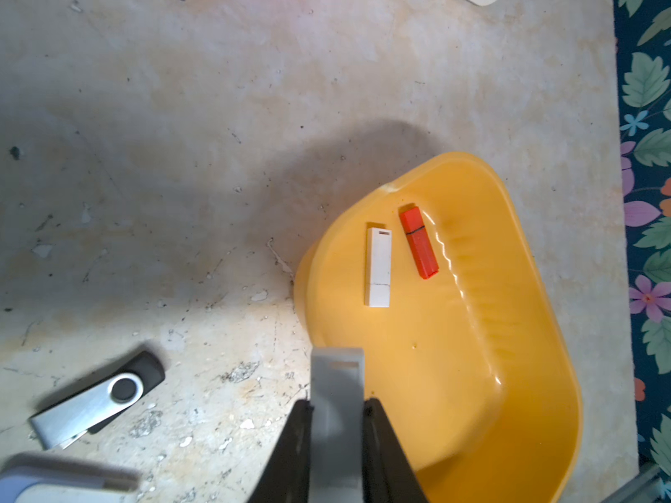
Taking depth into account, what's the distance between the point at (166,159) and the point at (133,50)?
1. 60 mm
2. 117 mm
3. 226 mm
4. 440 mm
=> 1
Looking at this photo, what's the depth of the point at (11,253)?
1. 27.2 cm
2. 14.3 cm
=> 2
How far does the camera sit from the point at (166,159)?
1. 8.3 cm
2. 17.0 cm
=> 2
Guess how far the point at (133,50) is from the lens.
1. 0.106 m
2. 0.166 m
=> 2
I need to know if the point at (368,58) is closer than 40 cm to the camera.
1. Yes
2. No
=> 1
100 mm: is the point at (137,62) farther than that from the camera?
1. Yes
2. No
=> 1
